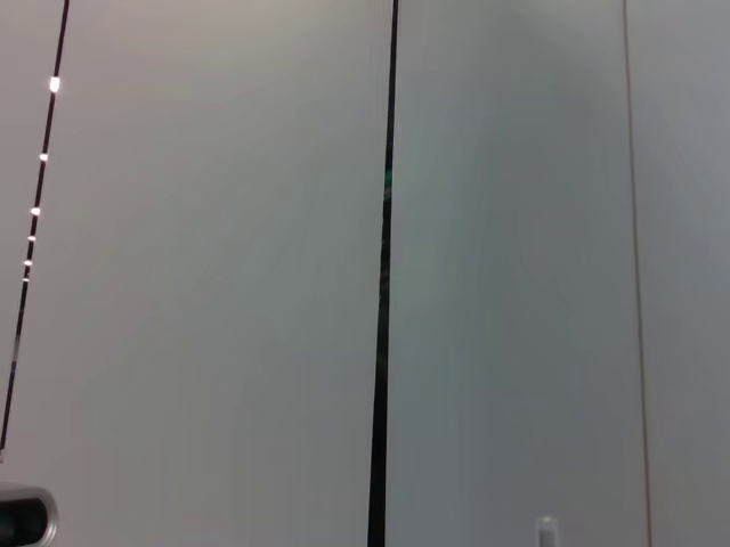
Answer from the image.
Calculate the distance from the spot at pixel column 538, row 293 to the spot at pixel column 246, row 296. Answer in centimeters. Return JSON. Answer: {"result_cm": 33.1}
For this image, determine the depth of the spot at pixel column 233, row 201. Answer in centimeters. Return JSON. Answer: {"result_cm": 77.4}
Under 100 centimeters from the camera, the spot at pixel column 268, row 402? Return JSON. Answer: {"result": true}
